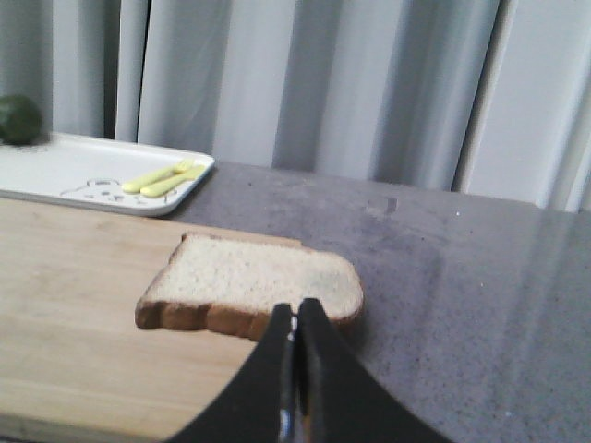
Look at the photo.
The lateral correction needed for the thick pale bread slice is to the left.
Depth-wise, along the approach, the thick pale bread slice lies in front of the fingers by 16.2 centimetres.
